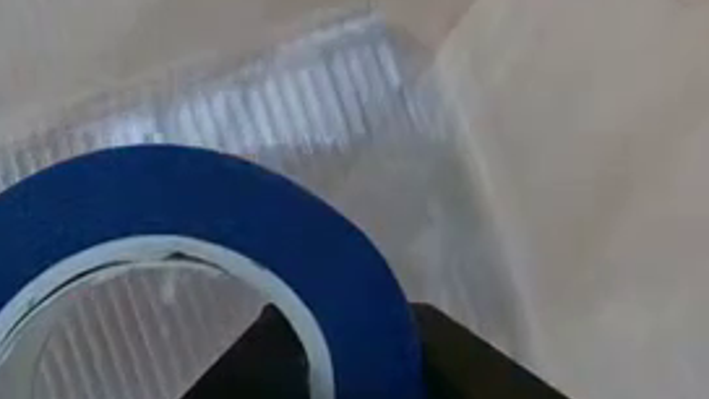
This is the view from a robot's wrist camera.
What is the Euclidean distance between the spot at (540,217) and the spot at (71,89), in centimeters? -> 9.3cm.
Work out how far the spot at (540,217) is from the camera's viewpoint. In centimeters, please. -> 16.6cm.
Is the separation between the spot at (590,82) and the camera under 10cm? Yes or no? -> No.
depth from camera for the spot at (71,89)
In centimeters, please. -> 15.7cm.
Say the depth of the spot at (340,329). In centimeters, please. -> 8.6cm.
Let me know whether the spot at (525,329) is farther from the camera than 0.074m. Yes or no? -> Yes.
